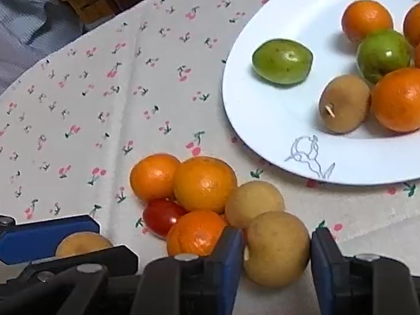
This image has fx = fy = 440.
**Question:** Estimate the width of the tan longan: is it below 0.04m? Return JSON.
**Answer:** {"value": true}

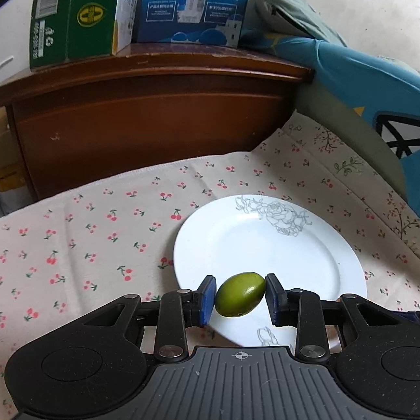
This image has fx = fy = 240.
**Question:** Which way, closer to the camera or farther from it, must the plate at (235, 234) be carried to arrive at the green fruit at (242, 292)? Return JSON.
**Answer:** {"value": "closer"}

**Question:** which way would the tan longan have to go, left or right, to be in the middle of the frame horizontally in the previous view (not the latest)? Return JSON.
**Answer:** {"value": "left"}

